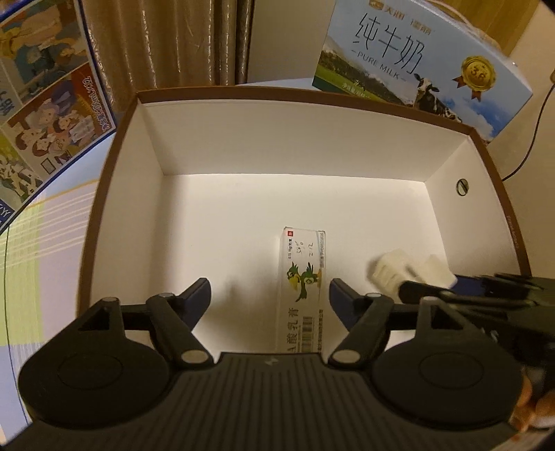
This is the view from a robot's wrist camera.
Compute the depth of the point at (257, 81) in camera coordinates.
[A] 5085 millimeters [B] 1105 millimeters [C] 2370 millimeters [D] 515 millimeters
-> B
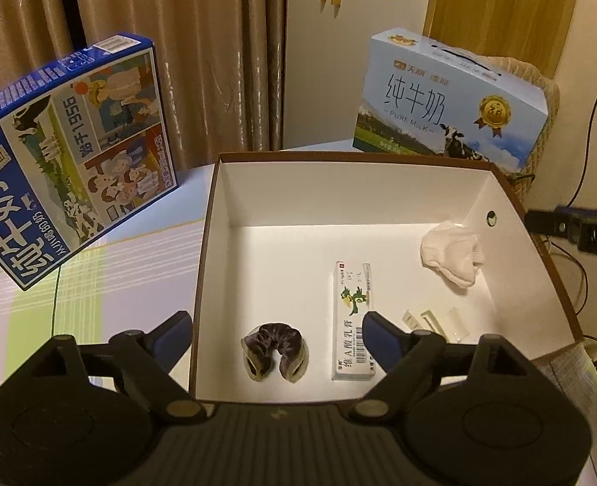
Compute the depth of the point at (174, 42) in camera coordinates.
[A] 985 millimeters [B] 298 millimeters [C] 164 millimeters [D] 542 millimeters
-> A
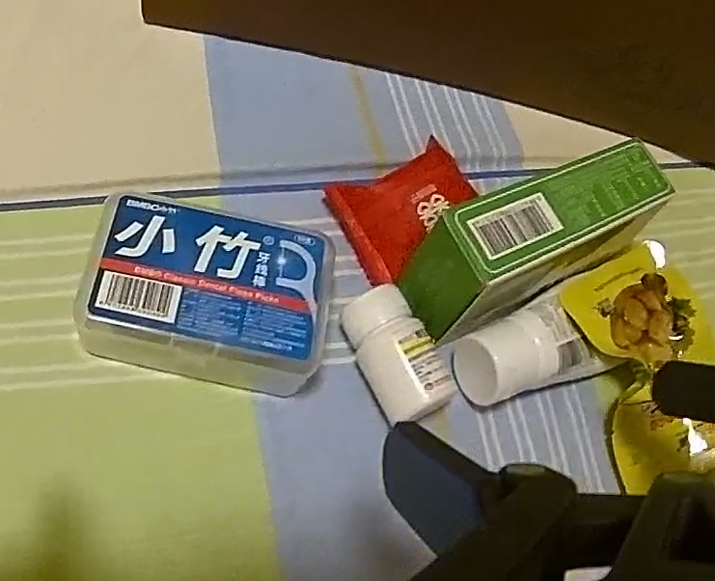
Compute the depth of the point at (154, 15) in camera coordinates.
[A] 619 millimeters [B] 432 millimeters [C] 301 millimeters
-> C
